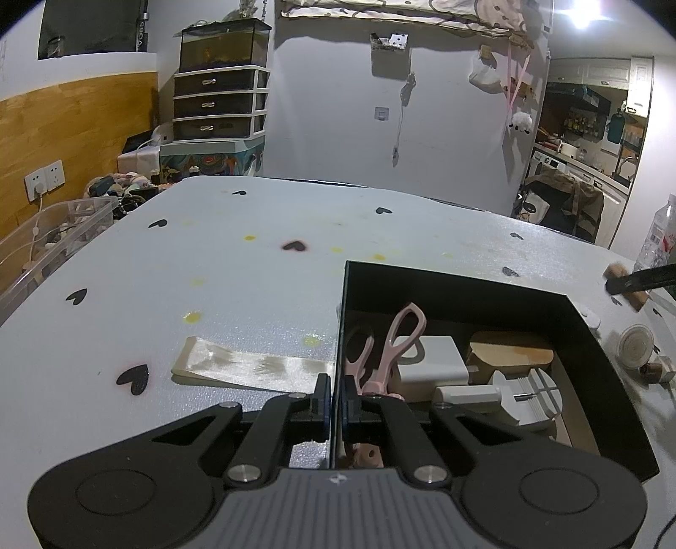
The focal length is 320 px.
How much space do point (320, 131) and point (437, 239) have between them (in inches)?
37.66

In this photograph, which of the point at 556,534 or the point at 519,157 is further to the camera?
the point at 519,157

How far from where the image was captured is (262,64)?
889 mm

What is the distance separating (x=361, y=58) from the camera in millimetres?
923

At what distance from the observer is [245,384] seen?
0.677 feet

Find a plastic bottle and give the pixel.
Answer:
(658, 237)

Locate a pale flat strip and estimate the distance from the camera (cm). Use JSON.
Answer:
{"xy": [253, 368], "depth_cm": 21.8}

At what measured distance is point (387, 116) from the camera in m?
1.07

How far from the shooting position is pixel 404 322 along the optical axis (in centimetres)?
23.2

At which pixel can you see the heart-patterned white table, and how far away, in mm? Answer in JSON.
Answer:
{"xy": [211, 261], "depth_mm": 327}

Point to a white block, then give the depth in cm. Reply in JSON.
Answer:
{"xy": [435, 358], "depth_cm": 20.4}

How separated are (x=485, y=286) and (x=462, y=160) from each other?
1.15 m

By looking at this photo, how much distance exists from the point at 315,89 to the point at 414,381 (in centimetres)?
124.0

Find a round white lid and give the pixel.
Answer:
(636, 347)

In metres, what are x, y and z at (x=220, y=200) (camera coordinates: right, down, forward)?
(-0.193, -0.178, 0.475)

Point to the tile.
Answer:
[615,270]

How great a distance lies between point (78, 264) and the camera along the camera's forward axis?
0.30m

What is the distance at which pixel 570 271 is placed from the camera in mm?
422

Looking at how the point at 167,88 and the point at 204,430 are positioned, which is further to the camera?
the point at 167,88

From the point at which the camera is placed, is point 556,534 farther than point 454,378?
No

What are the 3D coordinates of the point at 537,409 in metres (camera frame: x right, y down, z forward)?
(0.145, 0.074, 0.187)

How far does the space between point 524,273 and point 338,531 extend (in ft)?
1.45

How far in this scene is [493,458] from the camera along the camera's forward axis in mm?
61
